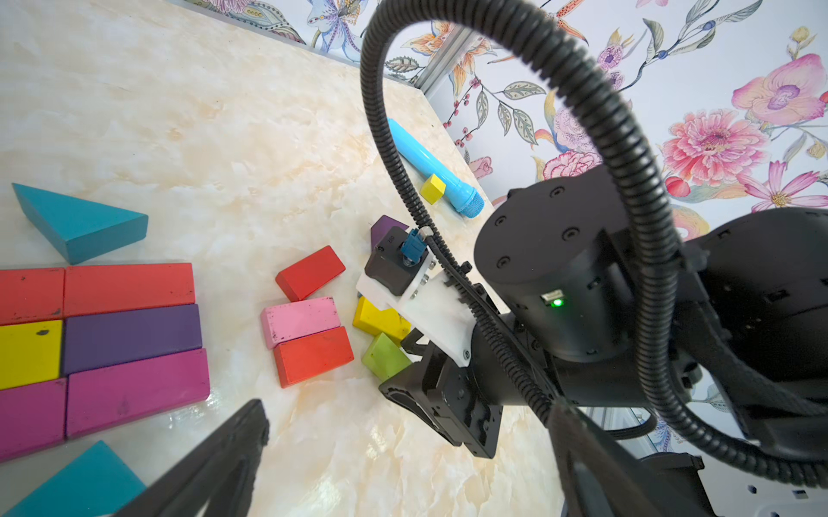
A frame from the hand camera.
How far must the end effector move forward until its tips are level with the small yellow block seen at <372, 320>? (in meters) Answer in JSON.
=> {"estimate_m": 0.165}
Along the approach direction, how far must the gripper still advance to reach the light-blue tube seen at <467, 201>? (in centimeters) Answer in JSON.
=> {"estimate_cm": 42.1}
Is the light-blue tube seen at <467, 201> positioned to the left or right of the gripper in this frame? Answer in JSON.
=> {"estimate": "right"}
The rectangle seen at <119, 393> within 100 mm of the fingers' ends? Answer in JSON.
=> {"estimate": false}
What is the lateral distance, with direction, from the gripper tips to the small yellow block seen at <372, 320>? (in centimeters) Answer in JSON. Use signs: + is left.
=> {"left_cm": 3.7}
